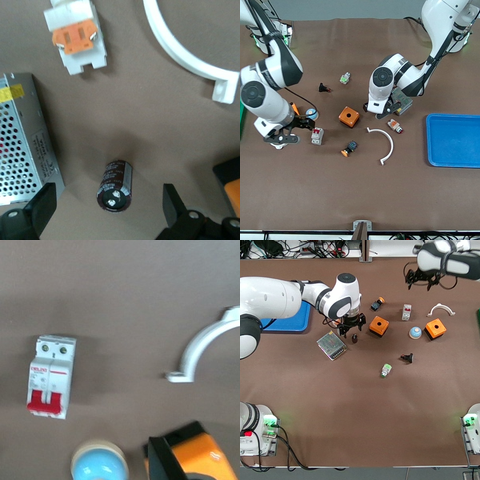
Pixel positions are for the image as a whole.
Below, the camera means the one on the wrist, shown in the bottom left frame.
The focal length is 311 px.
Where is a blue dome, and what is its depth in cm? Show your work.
Location: (100, 469)
Endpoints: (70, 472), (128, 472)
Apparent size = 128 - 70 = 58 px
True size ~ 6.3 cm
Depth = focal length * true size / apparent size = 311 * 6.3 / 58 = 33.8 cm
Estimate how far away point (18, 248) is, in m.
0.33
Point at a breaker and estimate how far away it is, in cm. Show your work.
Location: (53, 375)
Endpoints: (45, 416), (54, 336)
Apparent size = sqrt((54 - 45)**2 + (416 - 336)**2) = 81 px
True size ~ 7.8 cm
Depth = focal length * true size / apparent size = 311 * 7.8 / 81 = 29.9 cm
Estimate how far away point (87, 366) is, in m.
0.34
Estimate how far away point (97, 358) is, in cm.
34.2
